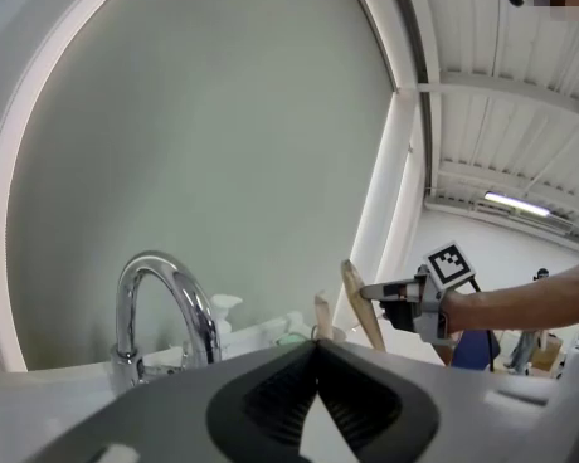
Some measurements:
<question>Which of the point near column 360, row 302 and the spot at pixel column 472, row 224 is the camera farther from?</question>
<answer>spot at pixel column 472, row 224</answer>
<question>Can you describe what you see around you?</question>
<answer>I'm looking up from a low angle past a dark gripper, with a shiny curved faucet on the left and a large pale grey-green panel behind it. On the right, a person's arm reaches in with a hand-held gripper device that carries a black-and-white square marker and is at a tan, elongated object. Above and behind that is a white ribbed ceiling with a lit strip light.</answer>
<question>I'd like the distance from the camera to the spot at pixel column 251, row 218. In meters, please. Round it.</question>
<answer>0.57</answer>
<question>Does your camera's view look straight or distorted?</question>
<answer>It looks distorted, with straight edges such as the panel frame bending into curves, as with a wide-angle lens.</answer>
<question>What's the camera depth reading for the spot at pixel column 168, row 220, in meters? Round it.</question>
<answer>0.39</answer>
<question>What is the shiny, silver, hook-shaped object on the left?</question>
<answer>It is a chrome faucet with a curved spout.</answer>
